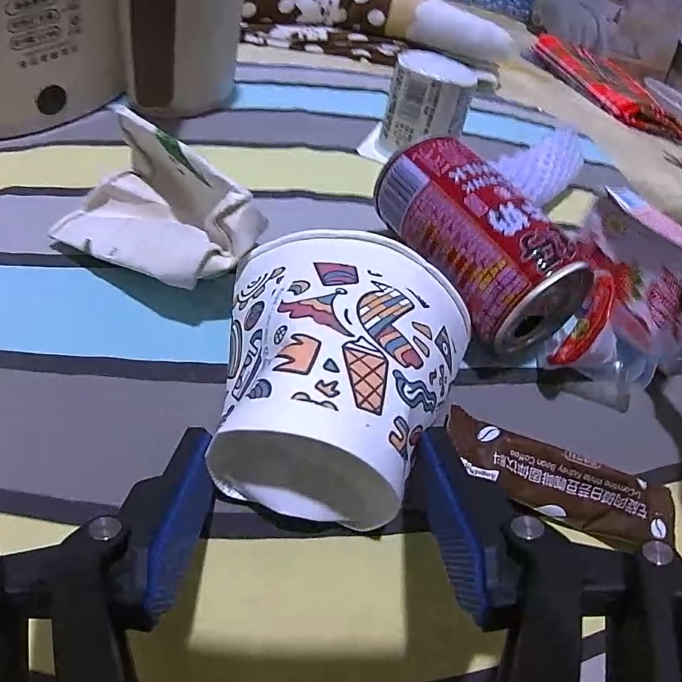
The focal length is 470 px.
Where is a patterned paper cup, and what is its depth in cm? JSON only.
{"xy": [350, 337], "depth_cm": 11.5}
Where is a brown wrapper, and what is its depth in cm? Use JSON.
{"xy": [602, 501], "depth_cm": 12.1}
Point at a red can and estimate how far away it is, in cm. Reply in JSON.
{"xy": [522, 279], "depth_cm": 13.4}
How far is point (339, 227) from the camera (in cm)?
21.1
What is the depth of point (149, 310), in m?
0.163
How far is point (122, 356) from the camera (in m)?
0.148
